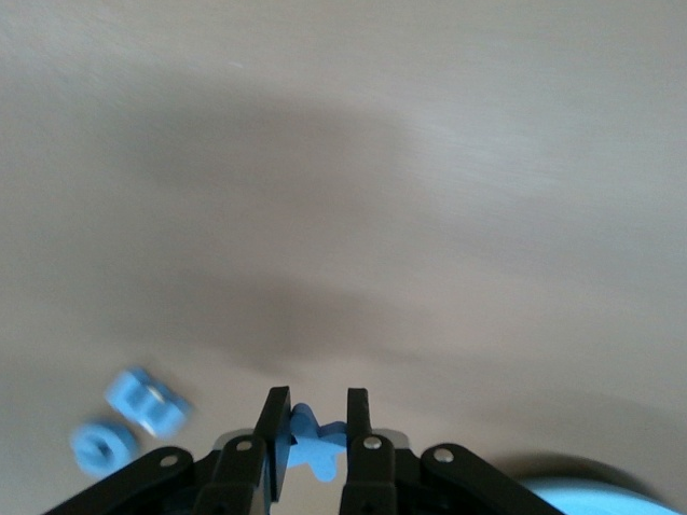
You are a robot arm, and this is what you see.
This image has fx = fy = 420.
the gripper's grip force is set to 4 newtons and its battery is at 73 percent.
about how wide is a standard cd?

a standard cd is about 12 centimetres across.

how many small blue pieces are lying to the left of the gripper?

two

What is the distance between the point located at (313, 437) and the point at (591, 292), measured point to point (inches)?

I get 6 in.

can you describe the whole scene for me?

a black two-fingered gripper is holding a small blue piece with rounded lobes above a plain greyish-beige surface. two more small blue pieces sit to the left, one of them ring-shaped, and part of a larger light blue rounded object shows in the bottom right corner. soft shadows fall across the otherwise empty surface.

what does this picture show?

a black robot gripper pinching a small blue piece over a plain pale surface, with a few other blue objects nearby.

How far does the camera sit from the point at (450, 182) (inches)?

I'd estimate 8 in.

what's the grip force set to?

4 newtons

